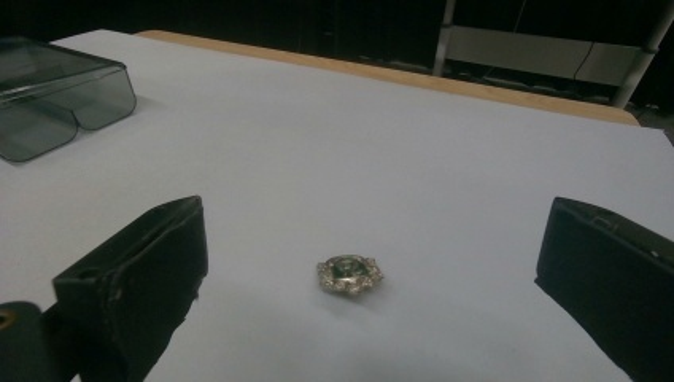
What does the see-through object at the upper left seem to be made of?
It seems to be made of tinted transparent plastic.
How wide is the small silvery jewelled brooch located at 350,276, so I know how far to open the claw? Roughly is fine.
approximately 3 centimeters
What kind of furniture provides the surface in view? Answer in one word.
Table
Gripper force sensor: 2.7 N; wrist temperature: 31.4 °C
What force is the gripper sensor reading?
The gripper force sensor is reading 2.7 N.
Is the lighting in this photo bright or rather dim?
The lighting is rather dim, with a dark background.
